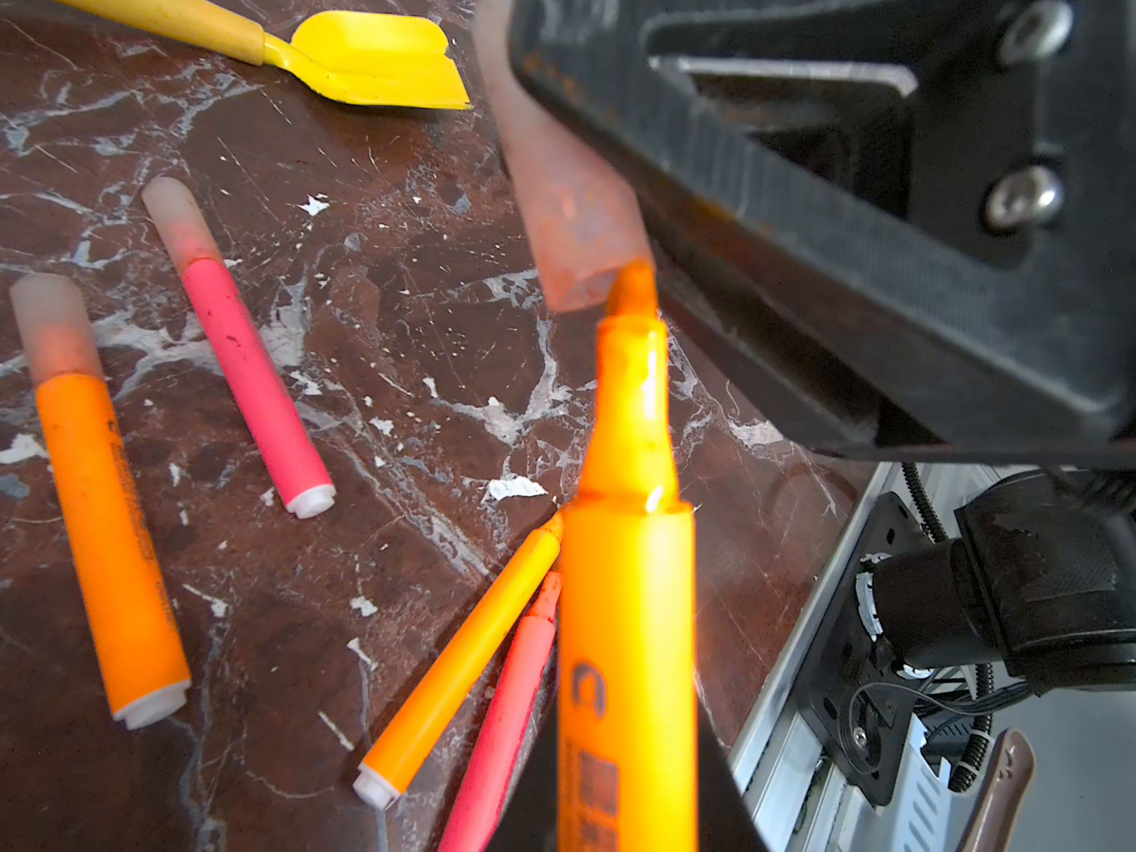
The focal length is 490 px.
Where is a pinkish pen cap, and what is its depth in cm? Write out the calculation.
Location: (172, 206)
Opposite edges: (157, 178), (198, 259)
Size in the image = √((198 − 157)² + (259 − 178)²) = 91 px
Physical size ≈ 3.5 cm
Depth = focal length × physical size / size in the image = 490 × 3.5 / 91 = 18.8 cm
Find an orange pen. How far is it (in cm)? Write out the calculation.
Location: (143, 662)
Opposite edges: (47, 274), (157, 720)
Size in the image = √((157 − 47)² + (720 − 274)²) = 459 px
Physical size ≈ 13.6 cm
Depth = focal length × physical size / size in the image = 490 × 13.6 / 459 = 14.5 cm
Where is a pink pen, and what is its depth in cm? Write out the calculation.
Location: (249, 370)
Opposite edges: (155, 179), (318, 513)
Size in the image = √((318 − 155)² + (513 − 179)²) = 372 px
Physical size ≈ 13.8 cm
Depth = focal length × physical size / size in the image = 490 × 13.8 / 372 = 18.2 cm
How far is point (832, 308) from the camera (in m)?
0.060
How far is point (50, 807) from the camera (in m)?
0.123
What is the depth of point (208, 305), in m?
0.180
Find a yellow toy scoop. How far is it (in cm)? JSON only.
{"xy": [361, 57], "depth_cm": 28.0}
